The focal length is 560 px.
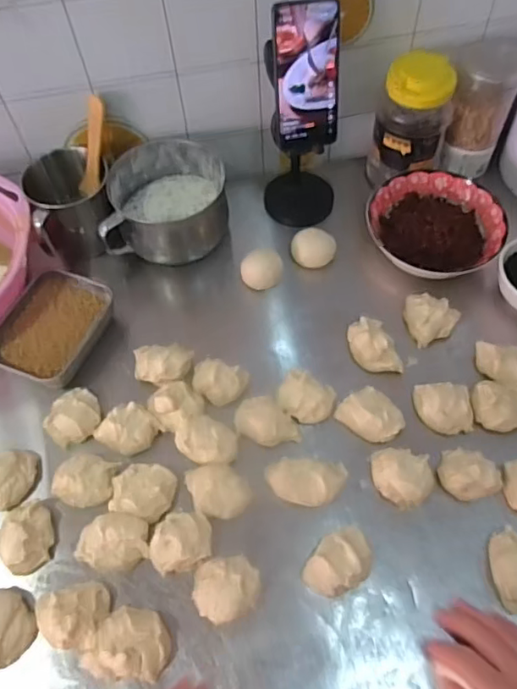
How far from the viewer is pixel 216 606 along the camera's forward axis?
505mm

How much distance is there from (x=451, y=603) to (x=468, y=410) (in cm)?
19.5

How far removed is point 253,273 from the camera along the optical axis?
2.330 feet

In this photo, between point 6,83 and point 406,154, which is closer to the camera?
point 6,83

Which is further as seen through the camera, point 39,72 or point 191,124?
point 191,124

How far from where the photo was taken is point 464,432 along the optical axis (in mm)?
604

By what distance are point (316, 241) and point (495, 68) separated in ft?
1.086

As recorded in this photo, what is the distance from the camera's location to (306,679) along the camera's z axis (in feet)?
1.638

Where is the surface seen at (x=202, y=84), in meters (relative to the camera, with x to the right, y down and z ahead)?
(-0.070, -0.327, 0.694)

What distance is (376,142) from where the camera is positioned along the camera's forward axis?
76.4 cm

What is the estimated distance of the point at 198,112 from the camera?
728 millimetres

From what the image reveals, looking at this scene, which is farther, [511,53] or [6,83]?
[511,53]

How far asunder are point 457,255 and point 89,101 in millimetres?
488

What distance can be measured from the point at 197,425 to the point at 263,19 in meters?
0.471

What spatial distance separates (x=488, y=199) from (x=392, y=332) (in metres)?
0.218

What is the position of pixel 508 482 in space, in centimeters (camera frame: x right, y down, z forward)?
(25.7, 14.2, 56.5)

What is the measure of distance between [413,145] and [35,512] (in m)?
0.625

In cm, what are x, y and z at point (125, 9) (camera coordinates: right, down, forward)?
(-14.3, -36.1, 59.8)

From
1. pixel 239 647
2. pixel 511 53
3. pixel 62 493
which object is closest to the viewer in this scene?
pixel 239 647

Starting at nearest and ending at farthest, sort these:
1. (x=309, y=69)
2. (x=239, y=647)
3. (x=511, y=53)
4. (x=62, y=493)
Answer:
(x=239, y=647)
(x=62, y=493)
(x=309, y=69)
(x=511, y=53)

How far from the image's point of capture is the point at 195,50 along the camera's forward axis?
654mm

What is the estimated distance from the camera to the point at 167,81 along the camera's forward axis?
68.1 cm

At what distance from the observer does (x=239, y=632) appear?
1.694 ft
